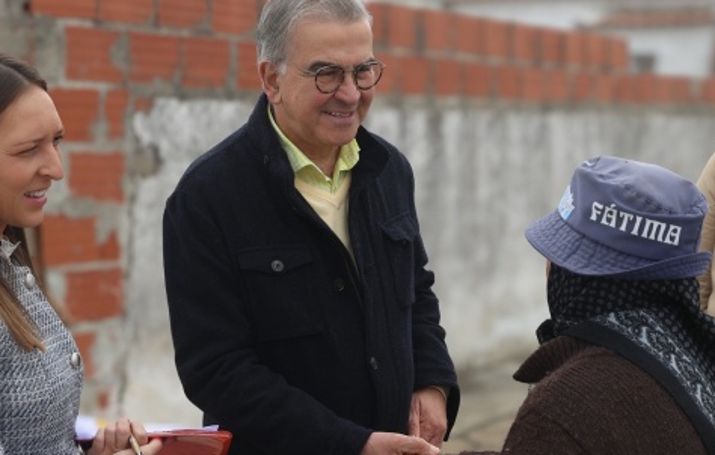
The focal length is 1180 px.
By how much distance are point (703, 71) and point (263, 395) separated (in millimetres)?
27219

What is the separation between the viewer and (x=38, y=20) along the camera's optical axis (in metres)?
4.46

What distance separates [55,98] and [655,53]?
26364 millimetres

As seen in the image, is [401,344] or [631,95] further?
[631,95]

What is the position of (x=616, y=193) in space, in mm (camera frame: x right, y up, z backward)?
(431, 57, -1945)

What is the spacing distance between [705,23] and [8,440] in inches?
1111

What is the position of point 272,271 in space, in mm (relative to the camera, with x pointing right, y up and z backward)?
(-189, -99, -2622)

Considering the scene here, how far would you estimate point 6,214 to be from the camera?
2.20m

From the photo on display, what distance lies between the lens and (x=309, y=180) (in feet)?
9.18

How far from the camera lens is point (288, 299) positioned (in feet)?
8.62

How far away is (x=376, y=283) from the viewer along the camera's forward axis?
9.00ft

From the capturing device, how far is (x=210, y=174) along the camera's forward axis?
267 centimetres

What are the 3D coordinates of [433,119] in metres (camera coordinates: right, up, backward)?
(0.44, 0.63, -6.80)

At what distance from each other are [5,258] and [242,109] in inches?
130

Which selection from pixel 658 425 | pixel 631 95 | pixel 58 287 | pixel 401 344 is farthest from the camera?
pixel 631 95

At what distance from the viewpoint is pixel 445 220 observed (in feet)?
23.1

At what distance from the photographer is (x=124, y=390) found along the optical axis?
4.94m

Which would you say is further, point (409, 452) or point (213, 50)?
point (213, 50)

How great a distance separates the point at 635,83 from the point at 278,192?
21.9 ft

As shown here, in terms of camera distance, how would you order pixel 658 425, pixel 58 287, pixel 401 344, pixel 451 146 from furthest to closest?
pixel 451 146 > pixel 58 287 > pixel 401 344 > pixel 658 425

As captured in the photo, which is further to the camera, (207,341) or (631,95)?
(631,95)

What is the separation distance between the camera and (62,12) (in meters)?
4.54

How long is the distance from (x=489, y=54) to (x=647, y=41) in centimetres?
2359
